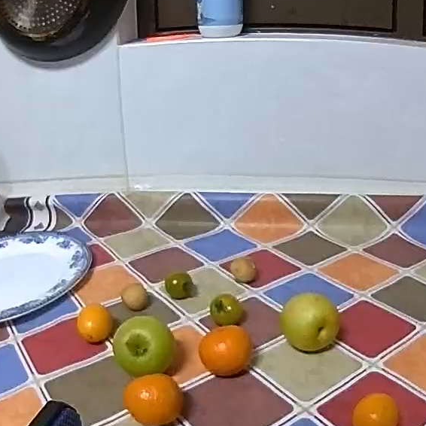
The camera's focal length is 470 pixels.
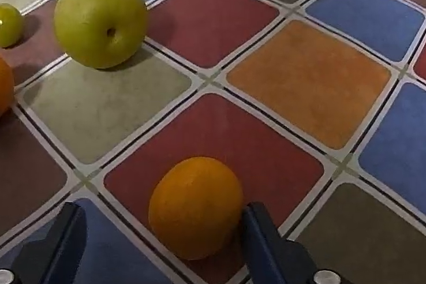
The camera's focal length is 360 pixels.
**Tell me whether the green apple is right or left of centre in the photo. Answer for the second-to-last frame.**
right

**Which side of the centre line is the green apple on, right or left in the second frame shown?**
left

